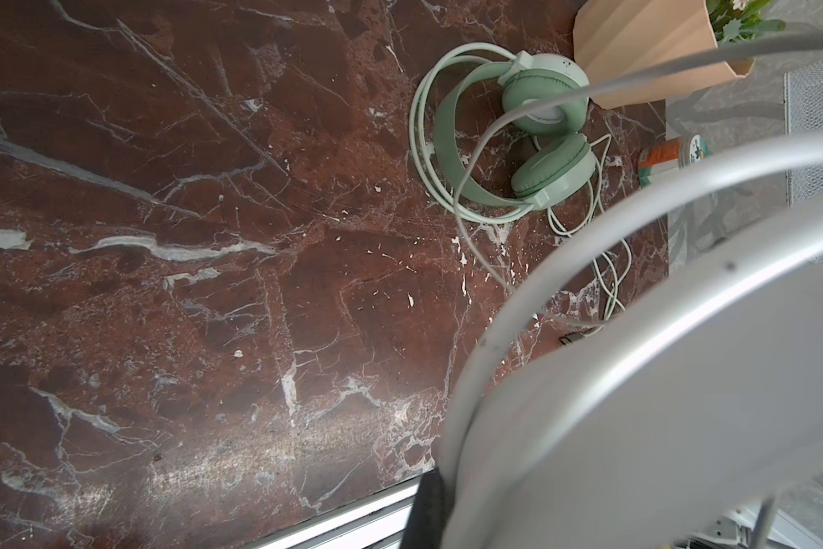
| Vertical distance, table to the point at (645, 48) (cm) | 11.1 |
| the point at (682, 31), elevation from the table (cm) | 15.7 |
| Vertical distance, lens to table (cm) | 35.5 |
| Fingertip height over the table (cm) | 27.8 |
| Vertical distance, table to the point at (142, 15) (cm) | 0.0 |
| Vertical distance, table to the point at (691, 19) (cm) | 16.9 |
